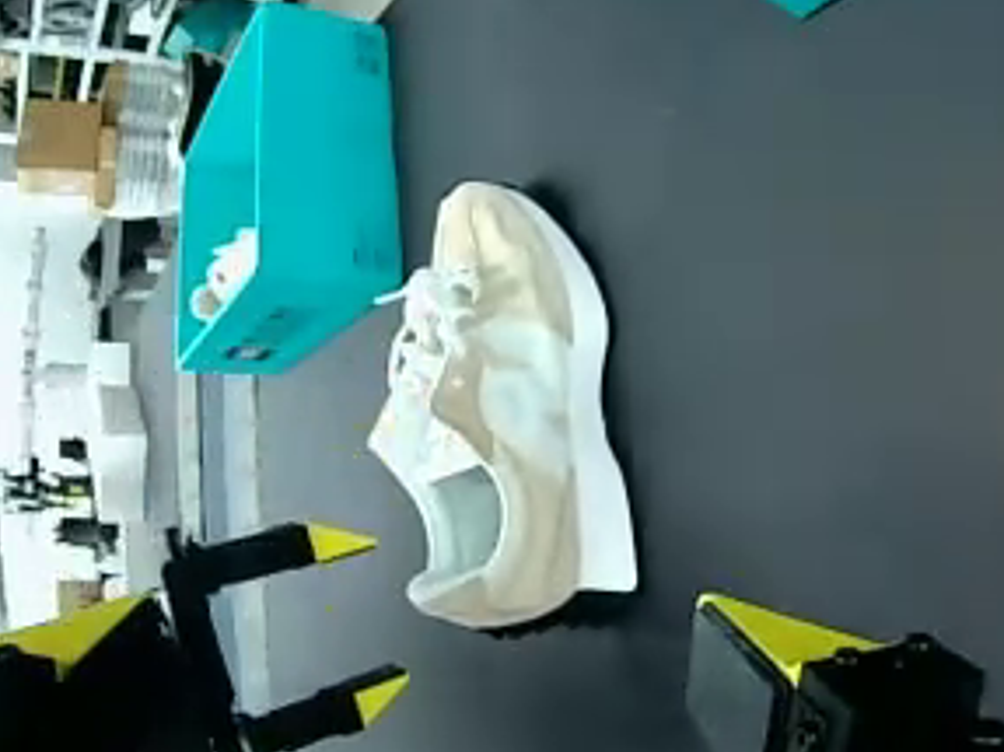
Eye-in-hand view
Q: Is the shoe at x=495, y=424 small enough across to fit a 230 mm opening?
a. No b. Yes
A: b.
